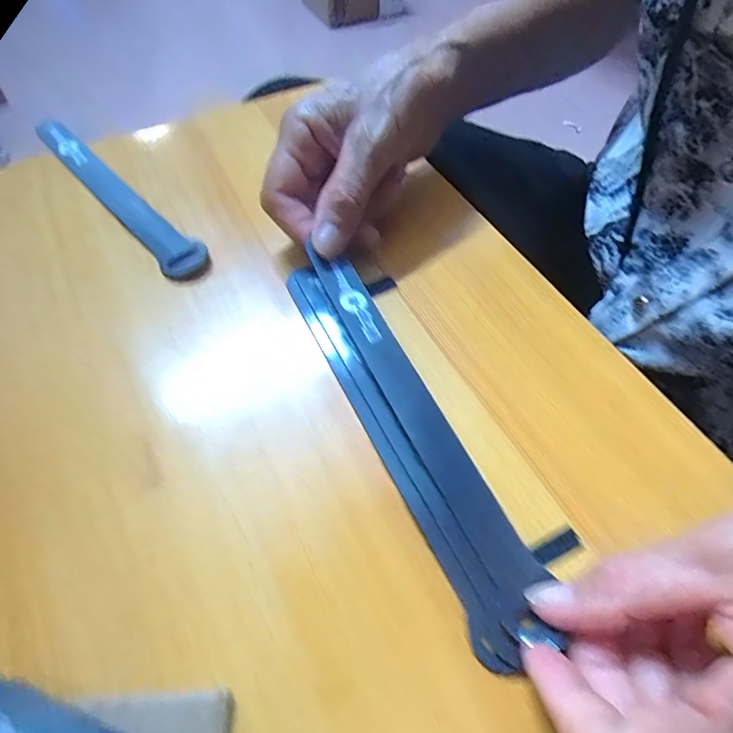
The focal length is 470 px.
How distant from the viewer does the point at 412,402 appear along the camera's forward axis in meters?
0.211

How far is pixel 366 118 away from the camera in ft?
0.751

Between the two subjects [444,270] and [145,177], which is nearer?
[444,270]

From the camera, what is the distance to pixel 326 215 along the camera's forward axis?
228 millimetres

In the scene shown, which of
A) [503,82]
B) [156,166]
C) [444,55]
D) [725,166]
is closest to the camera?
[725,166]

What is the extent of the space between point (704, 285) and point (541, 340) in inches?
3.34

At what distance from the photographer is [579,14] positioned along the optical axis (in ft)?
0.978

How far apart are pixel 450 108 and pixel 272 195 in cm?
11.5

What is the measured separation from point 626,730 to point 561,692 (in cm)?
2.2

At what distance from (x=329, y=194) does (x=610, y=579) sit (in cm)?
19.6

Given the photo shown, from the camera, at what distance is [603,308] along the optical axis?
0.979ft

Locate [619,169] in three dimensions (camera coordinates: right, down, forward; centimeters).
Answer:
(17.2, -13.4, 31.8)

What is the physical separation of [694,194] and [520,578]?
205mm

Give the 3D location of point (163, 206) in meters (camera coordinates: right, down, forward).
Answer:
(-0.197, -0.155, 0.453)

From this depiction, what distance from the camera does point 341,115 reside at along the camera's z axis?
9.20 inches

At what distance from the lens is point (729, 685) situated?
4.09 inches

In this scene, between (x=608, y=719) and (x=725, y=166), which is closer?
(x=608, y=719)

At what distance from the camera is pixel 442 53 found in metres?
0.241

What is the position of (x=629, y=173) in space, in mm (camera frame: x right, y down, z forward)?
(174, -128, 309)

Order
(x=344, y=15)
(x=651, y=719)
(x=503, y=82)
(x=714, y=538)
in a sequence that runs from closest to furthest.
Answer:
(x=651, y=719) → (x=714, y=538) → (x=503, y=82) → (x=344, y=15)

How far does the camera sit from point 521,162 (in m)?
0.413

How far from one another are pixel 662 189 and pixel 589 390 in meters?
0.119

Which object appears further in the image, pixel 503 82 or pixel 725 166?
pixel 503 82
